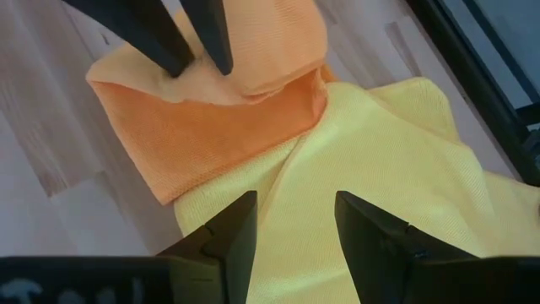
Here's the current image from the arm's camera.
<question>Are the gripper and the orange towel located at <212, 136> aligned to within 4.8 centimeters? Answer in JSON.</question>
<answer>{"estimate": false}</answer>
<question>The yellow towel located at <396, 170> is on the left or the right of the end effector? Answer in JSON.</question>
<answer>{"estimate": "right"}</answer>
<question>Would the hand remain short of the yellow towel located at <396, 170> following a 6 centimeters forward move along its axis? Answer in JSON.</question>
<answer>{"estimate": true}</answer>
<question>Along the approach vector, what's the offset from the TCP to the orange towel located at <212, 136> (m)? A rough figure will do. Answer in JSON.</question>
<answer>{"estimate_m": 0.13}</answer>
